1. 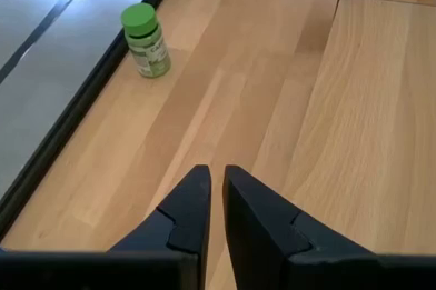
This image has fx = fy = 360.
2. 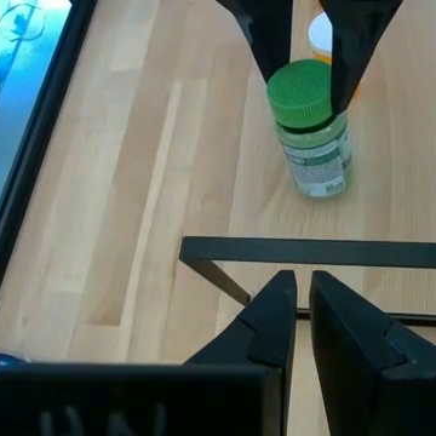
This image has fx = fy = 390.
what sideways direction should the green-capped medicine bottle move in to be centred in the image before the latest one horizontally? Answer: right
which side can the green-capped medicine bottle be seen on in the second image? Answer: right
